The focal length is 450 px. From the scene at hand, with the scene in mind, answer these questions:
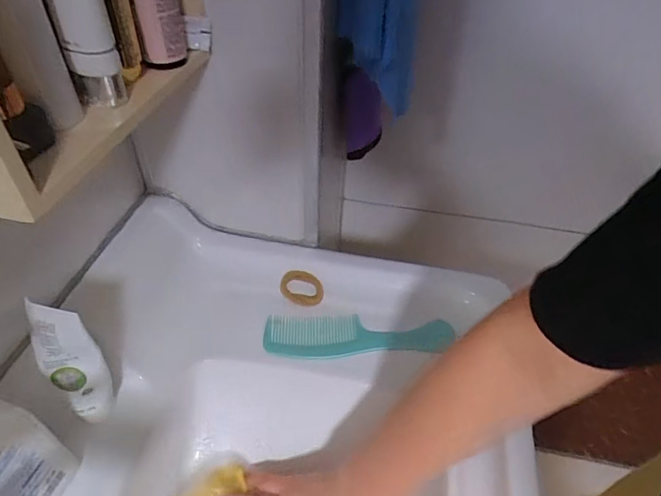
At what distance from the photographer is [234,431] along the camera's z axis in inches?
20.29

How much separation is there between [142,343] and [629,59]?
2.665 ft

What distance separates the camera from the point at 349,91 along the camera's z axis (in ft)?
1.768

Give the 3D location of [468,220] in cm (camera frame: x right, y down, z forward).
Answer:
(25.2, -5.0, 82.7)

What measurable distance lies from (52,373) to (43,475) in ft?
0.262

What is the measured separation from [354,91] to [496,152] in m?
0.348

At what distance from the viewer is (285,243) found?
0.593m

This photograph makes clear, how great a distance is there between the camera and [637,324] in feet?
1.326

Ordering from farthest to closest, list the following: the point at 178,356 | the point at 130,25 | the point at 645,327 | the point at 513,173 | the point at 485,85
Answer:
the point at 513,173 > the point at 485,85 > the point at 178,356 > the point at 645,327 > the point at 130,25

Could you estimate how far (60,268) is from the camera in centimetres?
42.5

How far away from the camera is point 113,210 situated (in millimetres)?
474

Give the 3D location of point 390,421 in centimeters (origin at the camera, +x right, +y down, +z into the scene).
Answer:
(5.3, 15.3, 39.7)

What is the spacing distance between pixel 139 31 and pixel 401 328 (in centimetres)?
40.6

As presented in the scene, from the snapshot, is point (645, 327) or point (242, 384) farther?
point (242, 384)

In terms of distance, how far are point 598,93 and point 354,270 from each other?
524 millimetres

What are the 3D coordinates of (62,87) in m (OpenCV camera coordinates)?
(-0.177, -0.106, 0.292)

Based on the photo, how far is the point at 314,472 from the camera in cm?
46.8

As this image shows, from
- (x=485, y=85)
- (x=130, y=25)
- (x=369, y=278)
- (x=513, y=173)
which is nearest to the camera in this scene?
(x=130, y=25)

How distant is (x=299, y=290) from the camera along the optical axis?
56.4cm

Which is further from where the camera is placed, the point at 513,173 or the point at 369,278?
the point at 513,173

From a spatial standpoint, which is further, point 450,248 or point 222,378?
point 450,248

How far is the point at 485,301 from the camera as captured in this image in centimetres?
52.9

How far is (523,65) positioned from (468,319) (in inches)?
16.09
